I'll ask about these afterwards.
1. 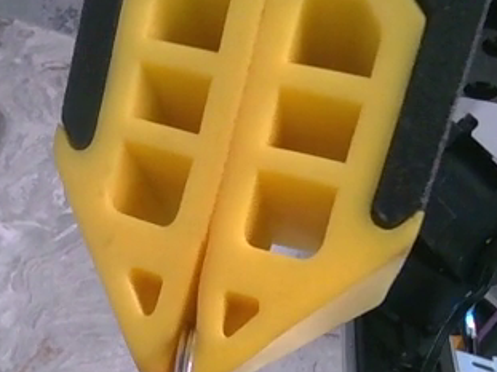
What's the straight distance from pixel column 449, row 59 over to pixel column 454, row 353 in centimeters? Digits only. 43.9
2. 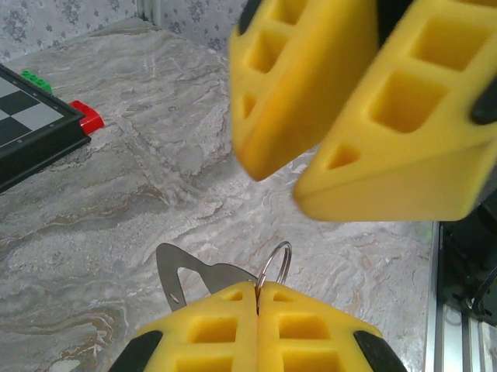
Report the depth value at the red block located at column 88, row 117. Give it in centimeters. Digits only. 42.0
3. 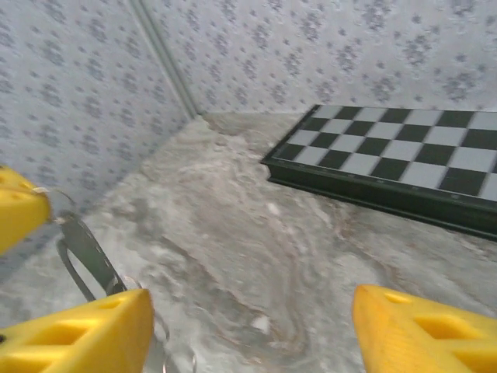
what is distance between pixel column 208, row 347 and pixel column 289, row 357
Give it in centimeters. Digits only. 9.3
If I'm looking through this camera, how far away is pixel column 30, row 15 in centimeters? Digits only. 59.6
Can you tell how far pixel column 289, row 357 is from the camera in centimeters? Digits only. 29.7
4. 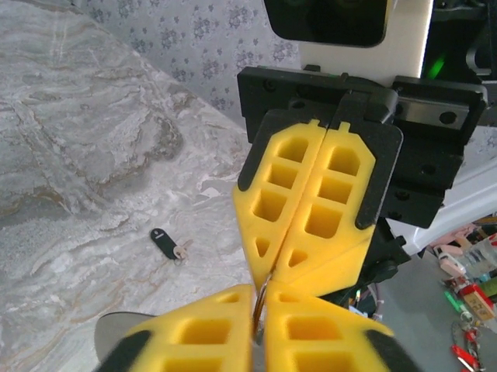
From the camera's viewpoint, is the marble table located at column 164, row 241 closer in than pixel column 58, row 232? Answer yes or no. no
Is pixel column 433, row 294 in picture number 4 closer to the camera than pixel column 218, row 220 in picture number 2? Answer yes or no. no
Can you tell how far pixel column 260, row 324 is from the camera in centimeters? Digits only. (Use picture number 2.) 6.6
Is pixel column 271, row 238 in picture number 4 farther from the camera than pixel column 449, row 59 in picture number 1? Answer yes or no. yes
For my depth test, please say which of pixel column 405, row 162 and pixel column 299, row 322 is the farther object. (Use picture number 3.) pixel column 405, row 162
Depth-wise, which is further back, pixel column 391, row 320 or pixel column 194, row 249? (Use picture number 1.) pixel column 391, row 320
